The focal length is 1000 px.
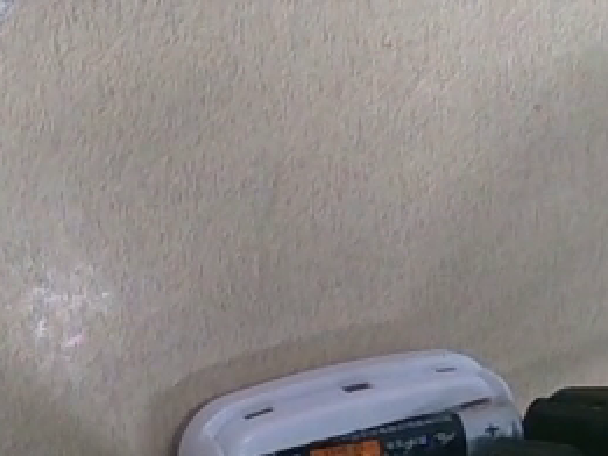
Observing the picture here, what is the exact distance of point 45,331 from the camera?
131mm

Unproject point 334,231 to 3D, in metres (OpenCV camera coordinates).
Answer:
(0.004, 0.001, 0.152)

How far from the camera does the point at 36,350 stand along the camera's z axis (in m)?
0.131

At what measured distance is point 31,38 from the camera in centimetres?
12.3

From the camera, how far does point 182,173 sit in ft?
0.450

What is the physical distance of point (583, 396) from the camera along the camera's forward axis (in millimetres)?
150

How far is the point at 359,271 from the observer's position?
0.156 metres

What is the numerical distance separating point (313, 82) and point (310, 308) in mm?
33

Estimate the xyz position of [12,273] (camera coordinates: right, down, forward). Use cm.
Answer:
(-3.8, 0.6, 12.7)

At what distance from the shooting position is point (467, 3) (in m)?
0.155

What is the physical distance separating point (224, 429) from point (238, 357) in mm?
12

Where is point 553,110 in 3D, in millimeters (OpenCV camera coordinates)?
(39, -18, 168)

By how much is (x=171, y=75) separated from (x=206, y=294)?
0.102ft

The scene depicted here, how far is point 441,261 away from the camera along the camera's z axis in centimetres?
16.4

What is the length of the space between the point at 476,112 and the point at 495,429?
48 millimetres

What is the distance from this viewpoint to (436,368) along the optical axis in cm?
15.5
